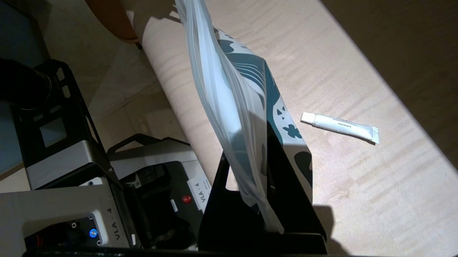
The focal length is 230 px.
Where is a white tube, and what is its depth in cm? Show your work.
Position in the image: (340, 127)
Edges: (302, 114), (378, 135)
Size in the image = √((378 - 302)² + (135 - 114)²) = 79 px
True size ≈ 7.5 cm
Depth = focal length × true size / size in the image = 230 × 7.5 / 79 = 21.8 cm
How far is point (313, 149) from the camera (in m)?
0.236
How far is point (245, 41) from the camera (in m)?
0.272
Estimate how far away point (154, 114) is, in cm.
113.9
